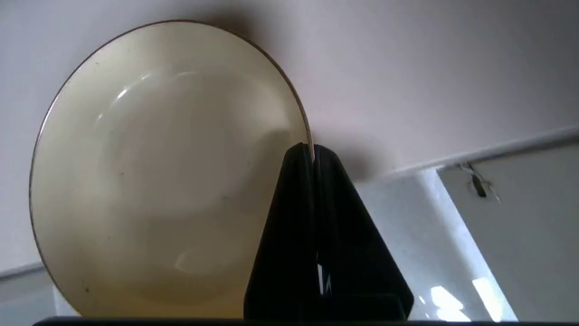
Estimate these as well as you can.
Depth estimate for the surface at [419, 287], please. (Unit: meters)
I'd estimate 0.496 meters.
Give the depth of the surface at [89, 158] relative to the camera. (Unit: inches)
Close to 6.7 inches.
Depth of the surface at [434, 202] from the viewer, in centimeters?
Approximately 49.3 centimeters.
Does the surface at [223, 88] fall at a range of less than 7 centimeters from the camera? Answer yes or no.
no
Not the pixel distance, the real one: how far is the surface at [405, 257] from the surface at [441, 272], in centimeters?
Straight line: 6.1 centimeters.
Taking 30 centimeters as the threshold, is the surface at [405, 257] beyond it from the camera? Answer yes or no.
yes
